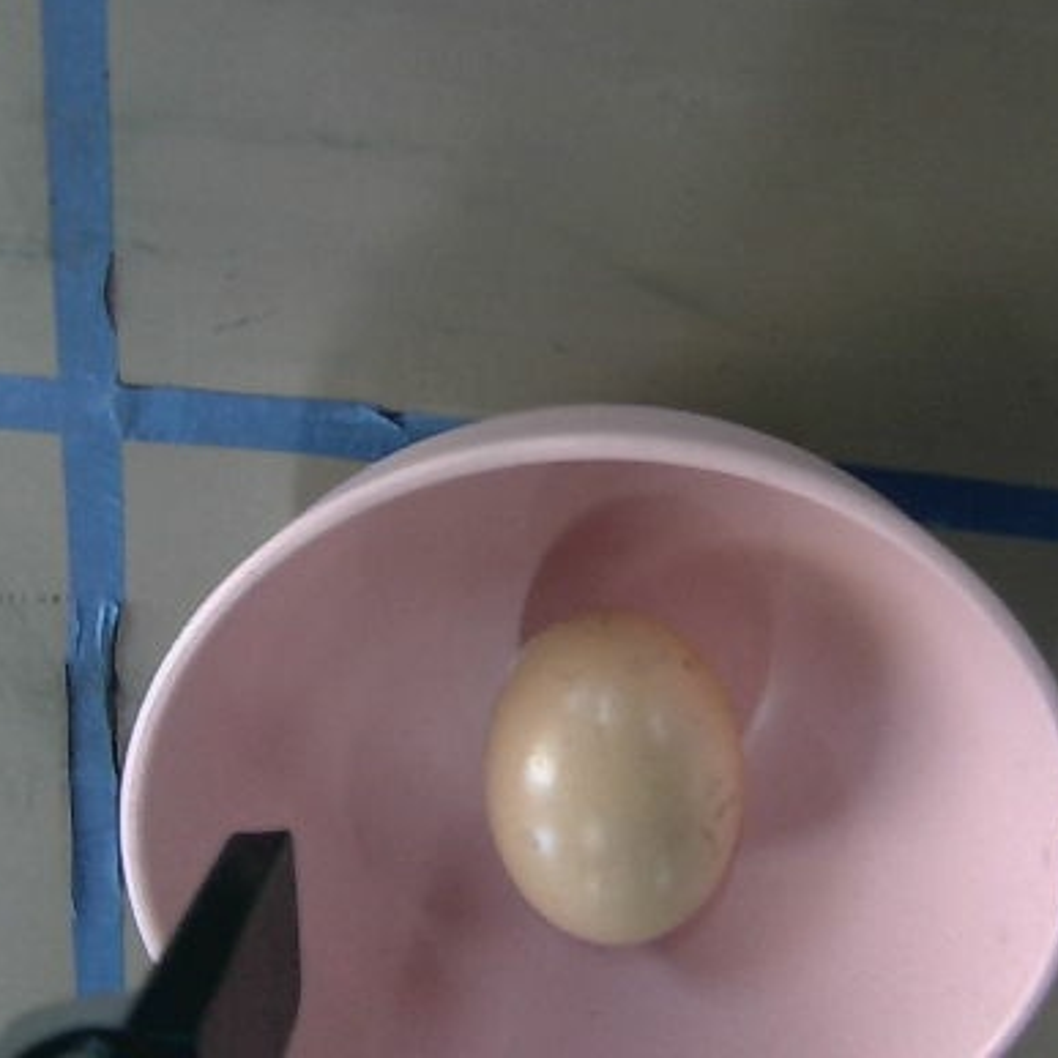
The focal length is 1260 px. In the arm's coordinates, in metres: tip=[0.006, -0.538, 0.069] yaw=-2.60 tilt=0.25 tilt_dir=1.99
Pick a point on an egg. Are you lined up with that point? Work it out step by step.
Egg: pixel (613, 758)
Going straight down, the gripper lands at: (663, 695)
Error right in the image ≈ -0.008 m
Error up in the image ≈ -0.007 m
Image right, in the arm's axes = (cos(yaw), sin(yaw)) = (cos(-2.60), sin(-2.60)) = (-0.857, -0.516)
Image up, in the arm's axes = (-sin(yaw), cos(yaw)) = (0.516, -0.857)
Move = error right × image right + error up × image up = -0.008 × (-0.857, -0.516) + (-0.007) × (0.516, -0.857) = (0.003, 0.010) m
Target = tip + move = (0.006, -0.538) + (0.003, 0.010) = (0.009, -0.528) m
Length of the move = √(0.003² + 0.010²) = 0.010 m
Lined up (within 0.02 m)? 0.010 < 0.02, so yes
